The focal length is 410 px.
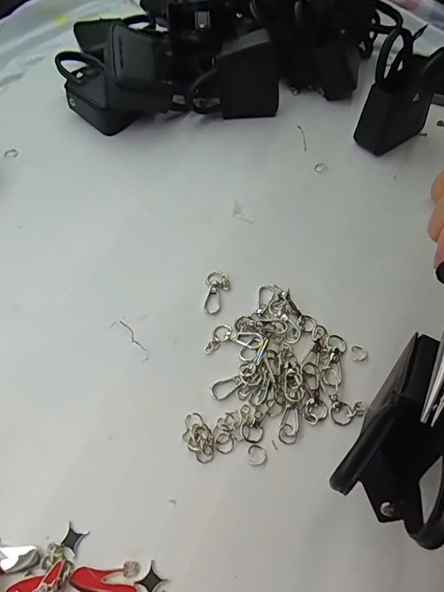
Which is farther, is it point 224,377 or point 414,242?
point 414,242

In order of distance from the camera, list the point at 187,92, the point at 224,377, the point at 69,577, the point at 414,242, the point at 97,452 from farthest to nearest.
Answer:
the point at 187,92 → the point at 414,242 → the point at 224,377 → the point at 97,452 → the point at 69,577

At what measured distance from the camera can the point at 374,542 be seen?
0.238 metres

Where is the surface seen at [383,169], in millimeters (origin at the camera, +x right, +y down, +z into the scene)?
(161, -126, 407)

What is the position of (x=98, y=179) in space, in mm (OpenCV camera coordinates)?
(-128, -121, 421)

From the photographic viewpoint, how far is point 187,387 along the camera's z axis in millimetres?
287

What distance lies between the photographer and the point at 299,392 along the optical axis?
28.1 centimetres

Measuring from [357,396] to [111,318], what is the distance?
7.50 inches

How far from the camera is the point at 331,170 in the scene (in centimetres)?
40.8

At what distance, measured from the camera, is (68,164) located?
423mm

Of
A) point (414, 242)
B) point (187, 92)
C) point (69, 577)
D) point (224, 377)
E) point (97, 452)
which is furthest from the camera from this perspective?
point (187, 92)

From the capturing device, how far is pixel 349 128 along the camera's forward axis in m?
0.434

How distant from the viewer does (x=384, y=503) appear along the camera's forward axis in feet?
0.683

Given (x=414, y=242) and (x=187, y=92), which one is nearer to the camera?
(x=414, y=242)

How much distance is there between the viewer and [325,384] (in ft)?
0.938

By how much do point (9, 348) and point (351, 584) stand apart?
274 millimetres

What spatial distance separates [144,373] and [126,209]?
0.621 ft

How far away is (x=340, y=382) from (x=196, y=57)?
14.01 inches

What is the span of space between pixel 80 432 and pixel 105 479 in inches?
1.43

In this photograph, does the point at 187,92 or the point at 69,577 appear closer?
the point at 69,577

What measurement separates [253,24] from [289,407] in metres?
0.413

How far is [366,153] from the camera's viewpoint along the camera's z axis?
16.67 inches

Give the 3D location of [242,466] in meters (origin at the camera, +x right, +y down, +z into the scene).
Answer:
(0.013, 0.109, 0.259)
